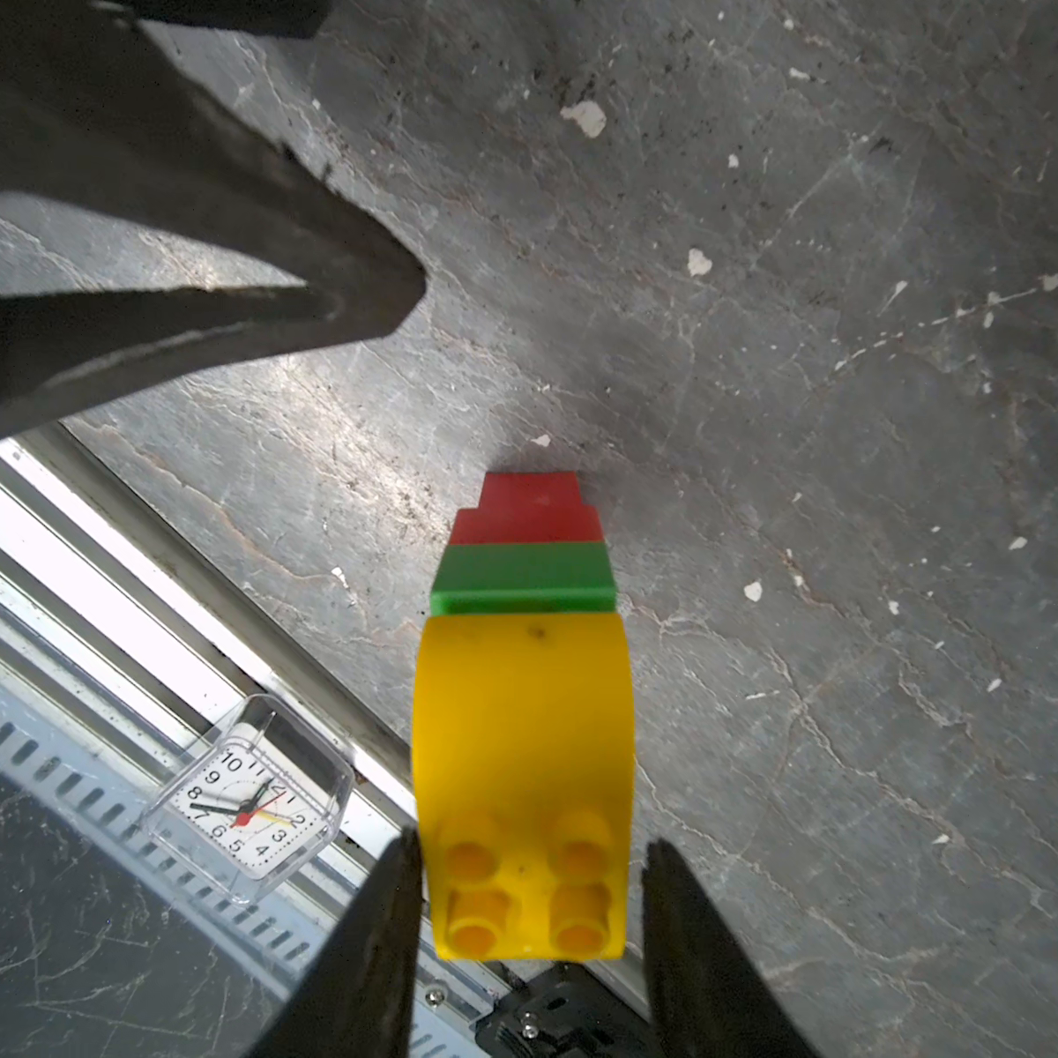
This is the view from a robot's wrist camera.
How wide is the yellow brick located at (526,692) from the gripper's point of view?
about 0.034 m
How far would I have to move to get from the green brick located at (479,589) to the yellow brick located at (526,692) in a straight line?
about 0.021 m
